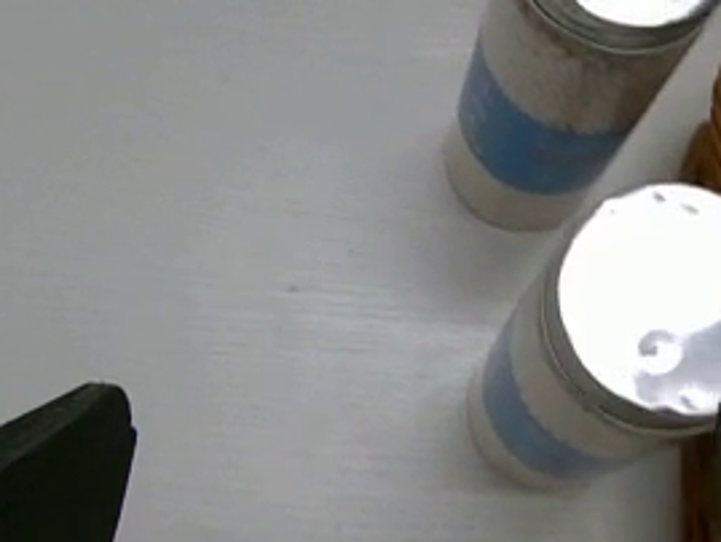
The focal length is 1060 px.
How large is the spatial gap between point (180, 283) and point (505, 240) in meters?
0.120

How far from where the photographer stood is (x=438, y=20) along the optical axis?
422 mm

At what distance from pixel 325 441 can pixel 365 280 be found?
0.199 feet

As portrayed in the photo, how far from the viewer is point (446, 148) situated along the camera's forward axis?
15.70 inches

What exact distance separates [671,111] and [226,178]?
0.580ft

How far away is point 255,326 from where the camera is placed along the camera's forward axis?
0.381m

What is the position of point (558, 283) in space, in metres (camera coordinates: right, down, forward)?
(0.045, 0.003, 0.237)

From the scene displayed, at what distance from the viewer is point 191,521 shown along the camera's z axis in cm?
36.0

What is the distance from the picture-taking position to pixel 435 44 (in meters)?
0.419

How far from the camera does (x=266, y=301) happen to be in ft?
1.259

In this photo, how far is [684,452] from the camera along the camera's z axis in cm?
37.0

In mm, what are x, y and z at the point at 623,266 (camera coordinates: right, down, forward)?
(60, -1, 237)

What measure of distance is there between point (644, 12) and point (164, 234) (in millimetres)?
200

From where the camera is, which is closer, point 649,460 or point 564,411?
point 564,411

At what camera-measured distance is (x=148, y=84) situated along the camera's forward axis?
409 mm

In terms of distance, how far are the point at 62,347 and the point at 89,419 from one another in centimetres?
24.8

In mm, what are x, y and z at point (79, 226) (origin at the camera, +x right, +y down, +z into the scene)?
(-101, -16, 391)

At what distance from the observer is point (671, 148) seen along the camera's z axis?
41.0 centimetres
